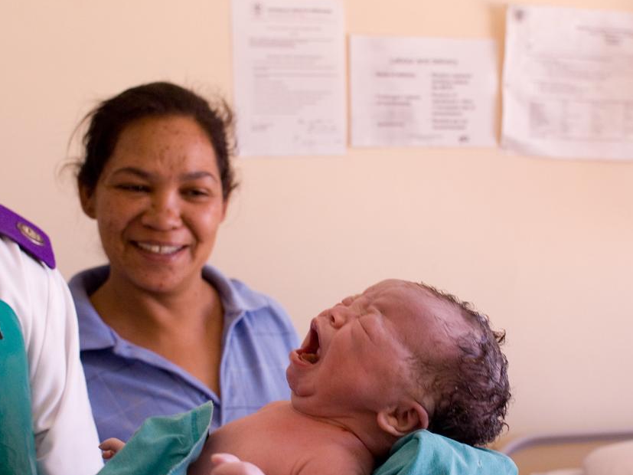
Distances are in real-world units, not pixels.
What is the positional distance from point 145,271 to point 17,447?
0.64 meters

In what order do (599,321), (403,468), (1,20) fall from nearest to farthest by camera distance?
1. (403,468)
2. (1,20)
3. (599,321)

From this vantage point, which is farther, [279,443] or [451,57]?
[451,57]

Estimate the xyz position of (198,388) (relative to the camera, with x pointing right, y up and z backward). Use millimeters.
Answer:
(-237, -305, -1659)

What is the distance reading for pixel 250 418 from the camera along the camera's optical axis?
1145 millimetres

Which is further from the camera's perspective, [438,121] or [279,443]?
[438,121]

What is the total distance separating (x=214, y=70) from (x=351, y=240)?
592mm

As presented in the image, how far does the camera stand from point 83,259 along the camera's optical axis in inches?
85.8

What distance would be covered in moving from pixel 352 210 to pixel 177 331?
0.72 meters

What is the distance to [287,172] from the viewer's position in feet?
7.38

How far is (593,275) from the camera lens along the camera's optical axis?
2.44m

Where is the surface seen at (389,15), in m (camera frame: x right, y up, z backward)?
(0.20, 0.62, -2.27)

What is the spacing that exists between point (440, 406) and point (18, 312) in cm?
60

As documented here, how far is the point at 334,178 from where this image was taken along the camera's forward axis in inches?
89.5

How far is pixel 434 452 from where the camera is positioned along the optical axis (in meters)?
0.96

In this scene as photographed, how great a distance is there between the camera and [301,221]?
2.26m

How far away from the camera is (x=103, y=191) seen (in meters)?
1.70

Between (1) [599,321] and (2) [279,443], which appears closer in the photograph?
(2) [279,443]

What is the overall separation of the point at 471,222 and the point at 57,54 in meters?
1.21

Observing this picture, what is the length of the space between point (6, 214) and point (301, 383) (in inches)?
19.9

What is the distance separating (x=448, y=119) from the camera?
7.61 feet

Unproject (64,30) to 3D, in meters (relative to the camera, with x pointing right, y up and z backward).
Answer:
(-0.63, 0.52, -2.10)

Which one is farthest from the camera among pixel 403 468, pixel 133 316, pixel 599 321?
pixel 599 321
